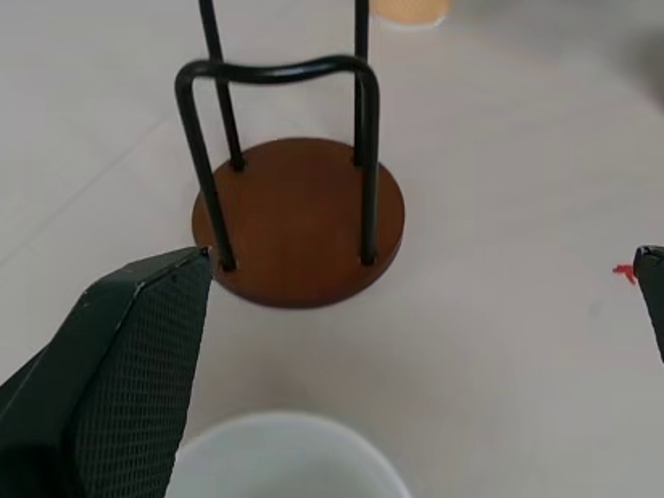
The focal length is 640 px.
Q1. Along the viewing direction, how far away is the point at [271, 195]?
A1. 0.324m

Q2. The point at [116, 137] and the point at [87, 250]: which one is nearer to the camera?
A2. The point at [87, 250]

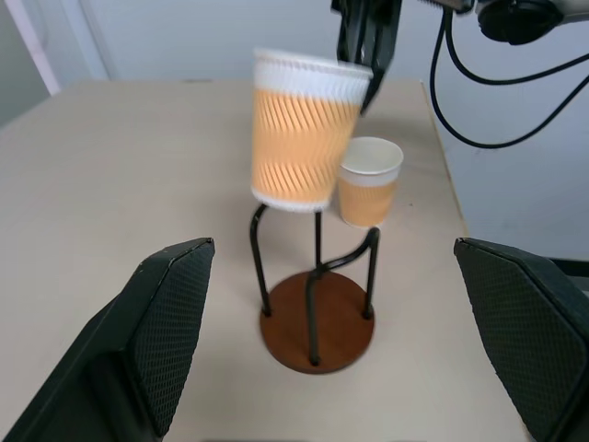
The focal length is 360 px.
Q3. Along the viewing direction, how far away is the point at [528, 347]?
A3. 0.070m

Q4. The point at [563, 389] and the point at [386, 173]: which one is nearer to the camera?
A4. The point at [563, 389]

